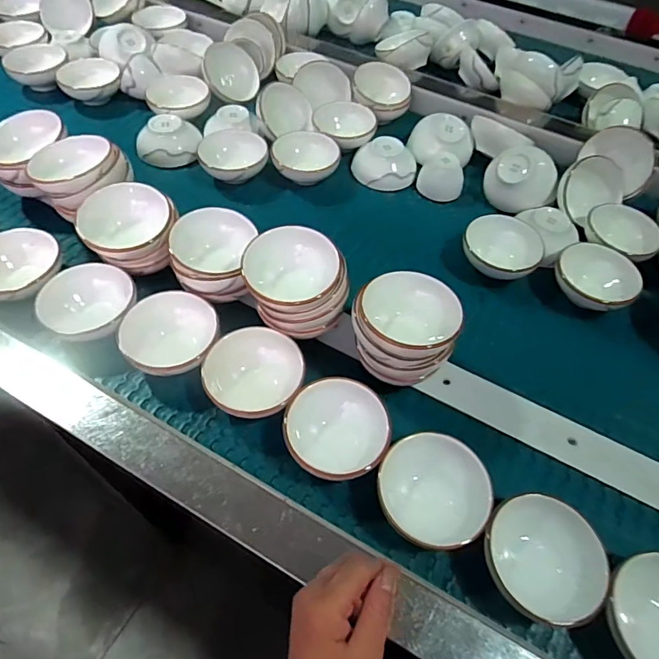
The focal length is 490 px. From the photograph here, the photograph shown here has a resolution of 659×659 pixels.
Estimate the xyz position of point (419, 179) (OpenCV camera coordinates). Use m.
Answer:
(0.150, -0.250, 0.799)

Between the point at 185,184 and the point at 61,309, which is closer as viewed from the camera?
the point at 61,309

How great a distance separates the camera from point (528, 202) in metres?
0.749

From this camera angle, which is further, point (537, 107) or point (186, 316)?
point (537, 107)

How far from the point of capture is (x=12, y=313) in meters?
0.654

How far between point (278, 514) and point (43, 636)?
1116mm

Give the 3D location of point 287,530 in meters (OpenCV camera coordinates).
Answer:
(-0.038, 0.183, 0.452)

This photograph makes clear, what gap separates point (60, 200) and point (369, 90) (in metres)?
0.557

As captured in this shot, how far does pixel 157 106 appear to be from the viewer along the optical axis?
86.6 cm

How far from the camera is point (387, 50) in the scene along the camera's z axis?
0.940 metres

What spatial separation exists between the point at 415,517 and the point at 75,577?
1153mm

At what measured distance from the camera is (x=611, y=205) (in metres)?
0.732

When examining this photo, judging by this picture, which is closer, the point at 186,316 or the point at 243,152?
the point at 186,316

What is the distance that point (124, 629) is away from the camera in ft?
3.939

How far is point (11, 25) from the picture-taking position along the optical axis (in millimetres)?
977

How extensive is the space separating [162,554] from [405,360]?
1.053 metres

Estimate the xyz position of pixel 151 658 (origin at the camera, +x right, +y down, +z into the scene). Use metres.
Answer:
(-0.419, 0.775, 1.185)

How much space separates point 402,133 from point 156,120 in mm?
428

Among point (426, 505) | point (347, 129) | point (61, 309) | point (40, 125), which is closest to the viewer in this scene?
point (426, 505)

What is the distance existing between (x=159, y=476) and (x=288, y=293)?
0.245 metres

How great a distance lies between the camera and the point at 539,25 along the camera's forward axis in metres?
1.076

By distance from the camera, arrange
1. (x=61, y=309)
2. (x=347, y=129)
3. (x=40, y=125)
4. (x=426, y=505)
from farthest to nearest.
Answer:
(x=347, y=129) > (x=40, y=125) > (x=61, y=309) > (x=426, y=505)

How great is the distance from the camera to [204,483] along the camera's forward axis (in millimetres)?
476
